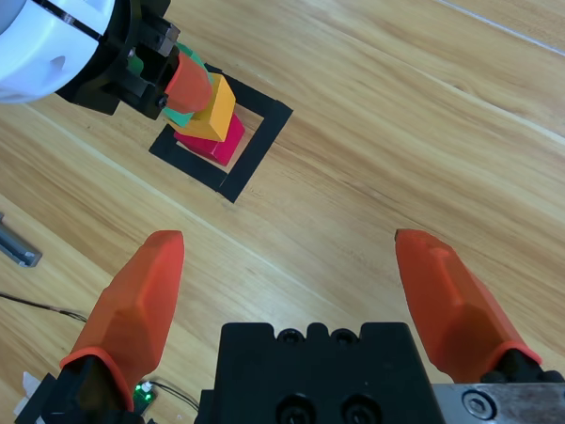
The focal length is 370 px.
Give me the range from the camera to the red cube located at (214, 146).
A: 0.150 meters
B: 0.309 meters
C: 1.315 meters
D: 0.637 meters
B

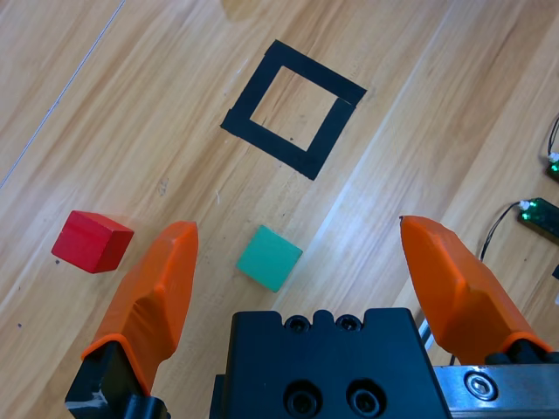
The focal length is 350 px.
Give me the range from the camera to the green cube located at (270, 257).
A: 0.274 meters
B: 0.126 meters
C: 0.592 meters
A

